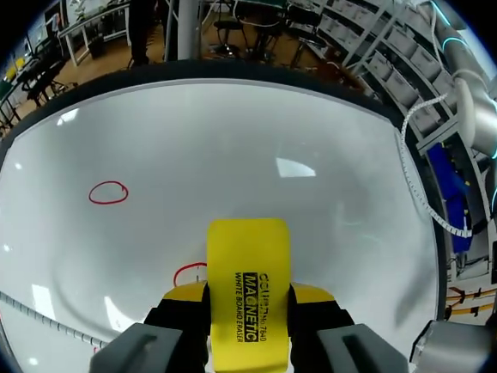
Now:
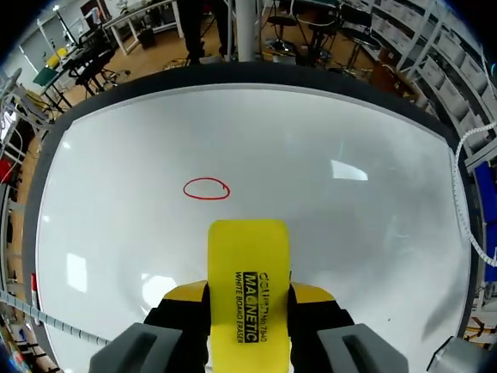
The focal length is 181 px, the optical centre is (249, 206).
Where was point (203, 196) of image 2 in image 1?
[104, 200]
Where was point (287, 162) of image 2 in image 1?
[187, 153]
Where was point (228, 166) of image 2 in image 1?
[128, 166]
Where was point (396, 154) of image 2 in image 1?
[326, 133]
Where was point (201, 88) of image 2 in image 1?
[117, 92]
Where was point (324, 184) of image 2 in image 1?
[230, 172]
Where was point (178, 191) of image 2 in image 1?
[85, 198]
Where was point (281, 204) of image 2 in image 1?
[178, 199]
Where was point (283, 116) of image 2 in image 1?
[189, 108]
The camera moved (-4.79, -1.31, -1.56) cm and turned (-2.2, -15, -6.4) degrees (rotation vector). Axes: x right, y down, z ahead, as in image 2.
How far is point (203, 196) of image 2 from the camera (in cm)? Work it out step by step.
Match in image 1: (104, 200)
Lens distortion: too large to triangulate
Depth ≈ 17.0 cm
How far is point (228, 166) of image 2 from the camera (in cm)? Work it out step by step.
Match in image 1: (128, 166)
Lens distortion: too large to triangulate
Depth ≈ 17.7 cm
